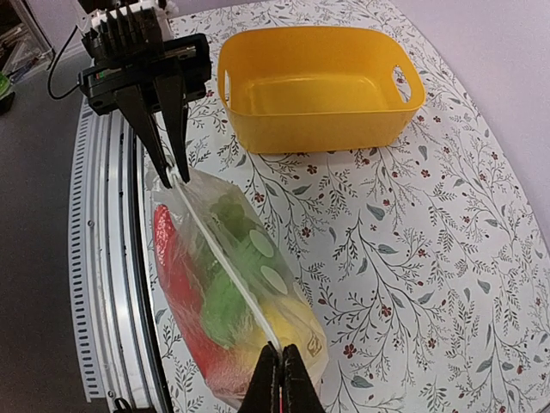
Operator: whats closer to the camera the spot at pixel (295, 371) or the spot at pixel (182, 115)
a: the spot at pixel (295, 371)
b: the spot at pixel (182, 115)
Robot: a
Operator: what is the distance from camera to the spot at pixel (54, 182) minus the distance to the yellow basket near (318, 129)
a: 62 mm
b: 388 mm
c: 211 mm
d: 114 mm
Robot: a
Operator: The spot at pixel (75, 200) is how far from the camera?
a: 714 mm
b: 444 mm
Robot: b
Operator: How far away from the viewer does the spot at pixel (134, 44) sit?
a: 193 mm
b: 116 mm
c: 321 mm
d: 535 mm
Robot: b
